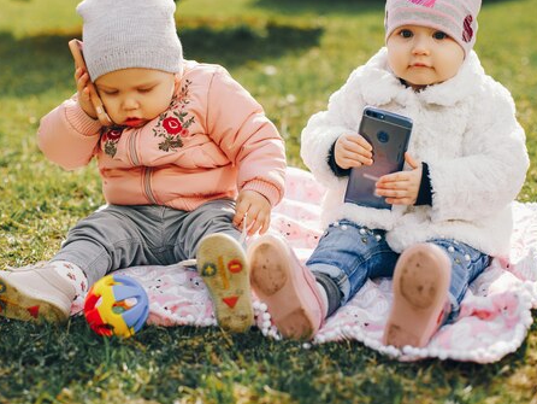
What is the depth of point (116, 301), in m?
2.290
